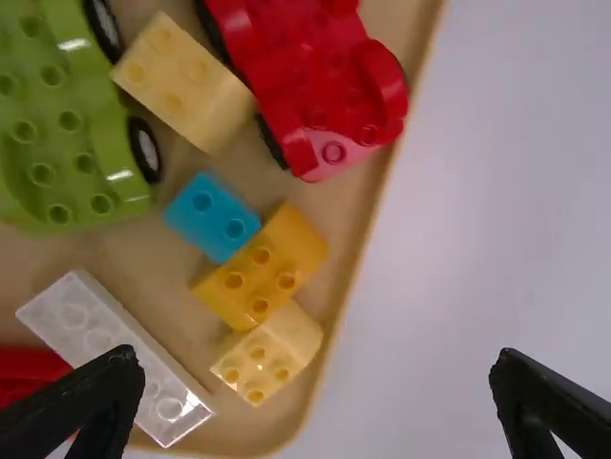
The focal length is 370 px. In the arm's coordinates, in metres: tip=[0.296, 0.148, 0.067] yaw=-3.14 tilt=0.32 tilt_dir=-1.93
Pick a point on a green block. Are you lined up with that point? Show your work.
Green block: pixel (71, 176)
Spot straight below the gripper: (296, 284)
Offset right in the image ≈ -0.087 m
Offset up in the image ≈ 0.049 m
Image right, in the arm's axes = (cos(yaw), sin(yaw)) = (cos(-3.14), sin(-3.14)) = (-1.000, -0.002)
Image up, in the arm's axes = (-sin(yaw), cos(yaw)) = (0.002, -1.000)
Move = offset right × image right + offset up × image up = -0.087 × (-1.000, -0.002) + 0.049 × (0.002, -1.000) = (0.087, -0.049) m
Goal = tip + move = (0.296, 0.148) + (0.087, -0.049) = (0.383, 0.099) m
Length of the move = √(0.087² + (-0.049)²) = 0.100 m
Lined up (within 0.02 m)? 0.100 ≥ 0.02, so no
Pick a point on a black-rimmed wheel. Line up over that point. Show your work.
Black-rimmed wheel: pixel (145, 148)
Spot straight below the gripper: (296, 284)
Offset right in the image ≈ -0.061 m
Offset up in the image ≈ 0.060 m
Image right, in the arm's axes = (cos(yaw), sin(yaw)) = (cos(-3.14), sin(-3.14)) = (-1.000, -0.002)
Image up, in the arm's axes = (-sin(yaw), cos(yaw)) = (0.002, -1.000)
Move = offset right × image right + offset up × image up = -0.061 × (-1.000, -0.002) + 0.060 × (0.002, -1.000) = (0.061, -0.060) m
Goal = tip + move = (0.296, 0.148) + (0.061, -0.060) = (0.357, 0.088) m
Length of the move = √(0.061² + (-0.060)²) = 0.086 m
Lined up before moving (within 0.02 m)? 0.086 ≥ 0.02, so no
